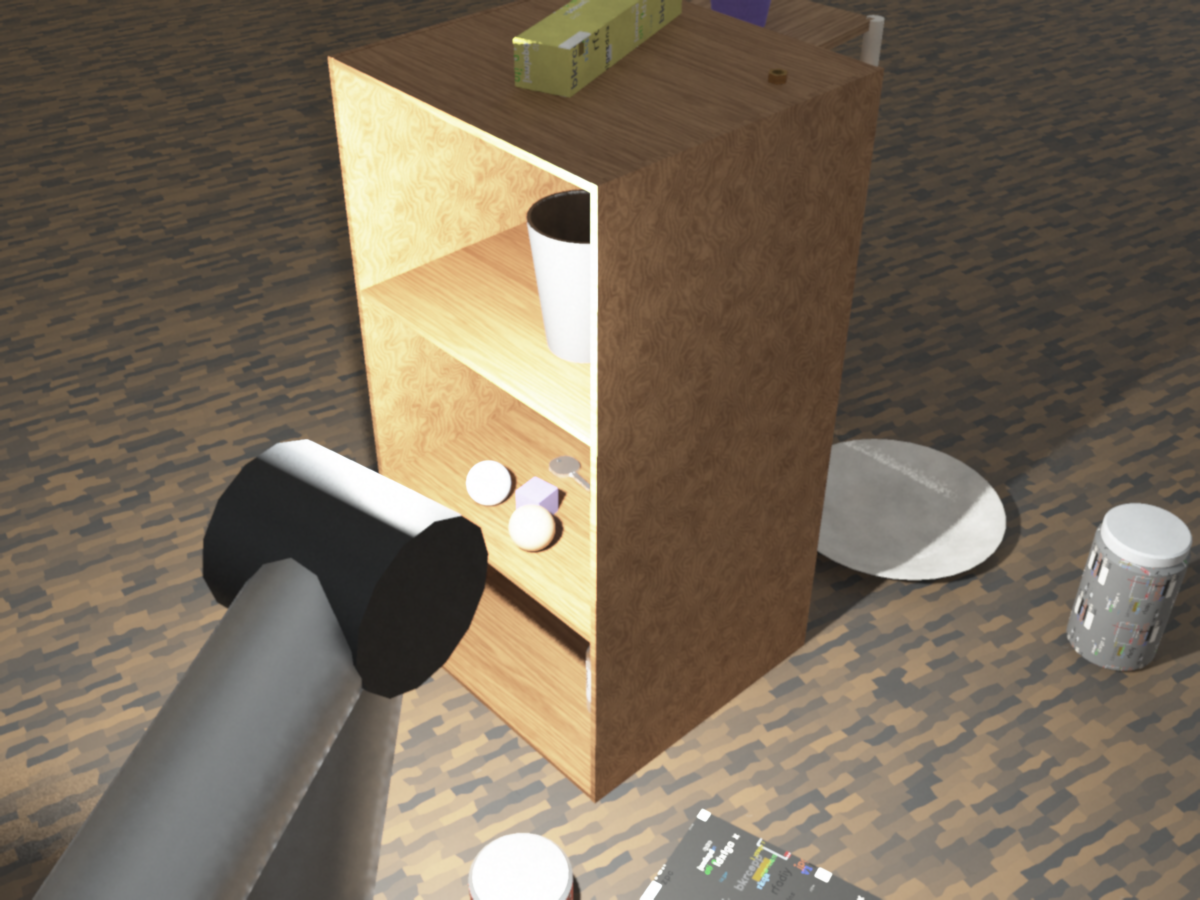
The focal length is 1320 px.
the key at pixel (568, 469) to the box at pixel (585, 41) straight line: 0.43 m
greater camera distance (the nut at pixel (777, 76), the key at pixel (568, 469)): the key
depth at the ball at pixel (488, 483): 1.16 m
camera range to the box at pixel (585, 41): 0.92 m
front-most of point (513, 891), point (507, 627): point (513, 891)
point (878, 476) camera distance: 1.54 m
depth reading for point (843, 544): 1.44 m
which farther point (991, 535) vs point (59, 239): point (59, 239)
